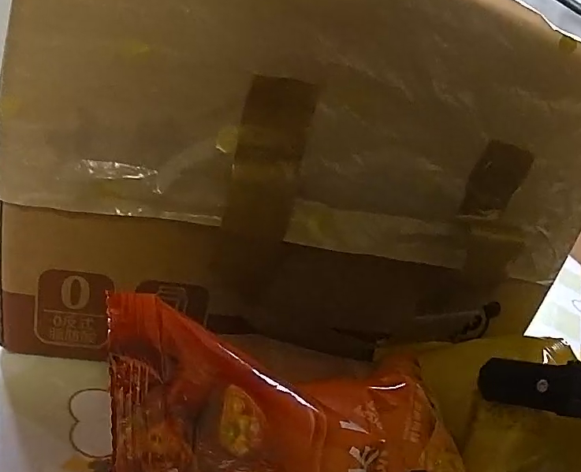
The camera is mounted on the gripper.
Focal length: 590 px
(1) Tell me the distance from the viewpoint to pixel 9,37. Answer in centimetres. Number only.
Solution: 19.6
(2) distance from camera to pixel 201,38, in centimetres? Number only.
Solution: 21.1
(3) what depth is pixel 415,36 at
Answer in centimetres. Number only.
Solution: 22.5
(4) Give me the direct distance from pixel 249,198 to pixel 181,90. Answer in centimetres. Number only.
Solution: 5.4
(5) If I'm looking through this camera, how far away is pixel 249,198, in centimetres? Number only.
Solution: 24.4
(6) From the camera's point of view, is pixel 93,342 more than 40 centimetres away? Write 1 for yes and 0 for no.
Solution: 0
